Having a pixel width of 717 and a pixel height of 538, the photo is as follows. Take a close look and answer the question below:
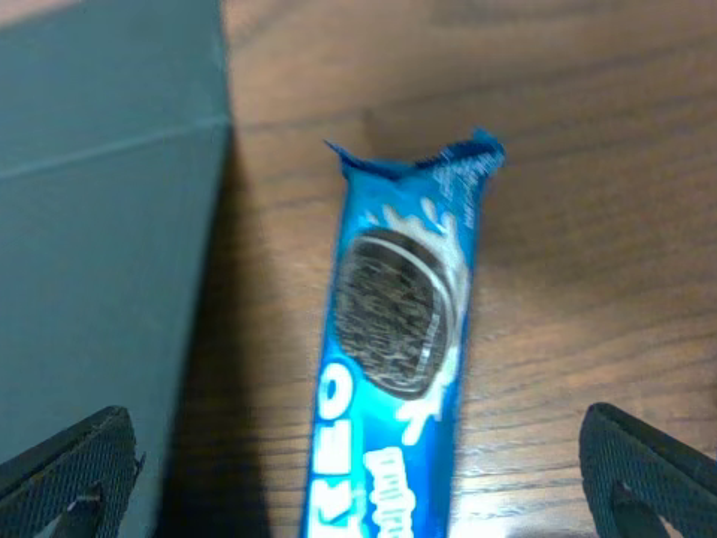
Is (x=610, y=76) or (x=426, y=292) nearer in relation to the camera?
(x=426, y=292)

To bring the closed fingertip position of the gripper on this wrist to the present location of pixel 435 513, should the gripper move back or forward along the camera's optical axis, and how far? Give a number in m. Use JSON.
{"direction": "forward", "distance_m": 0.044}

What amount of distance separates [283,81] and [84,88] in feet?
0.325

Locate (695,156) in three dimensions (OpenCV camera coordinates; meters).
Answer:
(0.108, -0.036, 0.156)

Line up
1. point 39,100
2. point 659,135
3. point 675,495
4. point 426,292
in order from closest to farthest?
point 675,495 < point 426,292 < point 659,135 < point 39,100

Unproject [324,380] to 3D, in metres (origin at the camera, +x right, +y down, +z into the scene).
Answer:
(-0.010, 0.033, 0.145)

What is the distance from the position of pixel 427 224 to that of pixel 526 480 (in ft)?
0.310

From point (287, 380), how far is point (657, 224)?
0.140 metres

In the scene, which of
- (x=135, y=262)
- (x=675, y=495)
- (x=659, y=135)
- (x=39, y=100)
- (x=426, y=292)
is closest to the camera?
(x=675, y=495)

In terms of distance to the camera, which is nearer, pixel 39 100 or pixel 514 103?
pixel 514 103

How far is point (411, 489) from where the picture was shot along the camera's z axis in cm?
13.6

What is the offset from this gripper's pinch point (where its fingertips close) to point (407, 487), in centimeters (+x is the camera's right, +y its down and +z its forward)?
(1.6, 2.7, 4.1)

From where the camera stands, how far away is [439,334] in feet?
0.449

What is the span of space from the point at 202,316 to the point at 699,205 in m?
0.182

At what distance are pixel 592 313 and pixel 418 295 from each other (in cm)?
6.5

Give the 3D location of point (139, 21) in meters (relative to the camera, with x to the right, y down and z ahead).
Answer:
(-0.098, -0.111, 0.213)

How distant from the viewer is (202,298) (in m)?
0.198

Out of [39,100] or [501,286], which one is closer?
[501,286]

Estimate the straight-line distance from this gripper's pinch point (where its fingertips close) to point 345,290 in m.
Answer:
0.056

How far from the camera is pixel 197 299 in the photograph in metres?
0.198

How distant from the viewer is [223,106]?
0.652 ft

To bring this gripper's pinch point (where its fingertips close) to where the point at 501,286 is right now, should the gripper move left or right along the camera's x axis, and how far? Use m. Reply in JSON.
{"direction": "right", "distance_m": 0.051}

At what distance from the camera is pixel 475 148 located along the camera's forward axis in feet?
0.473

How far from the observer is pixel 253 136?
0.644ft

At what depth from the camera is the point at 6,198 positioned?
223 mm

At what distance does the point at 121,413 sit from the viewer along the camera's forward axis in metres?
0.091

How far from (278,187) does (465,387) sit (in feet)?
0.339
